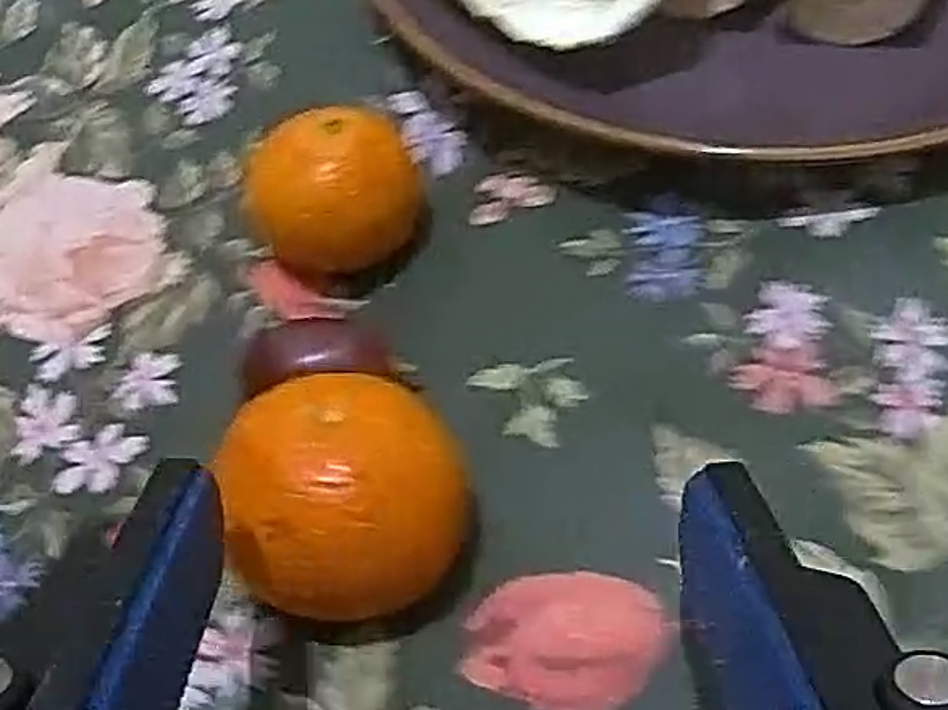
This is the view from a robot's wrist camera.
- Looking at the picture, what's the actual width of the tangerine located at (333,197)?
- 3.3 cm
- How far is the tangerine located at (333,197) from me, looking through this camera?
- 18.1 cm
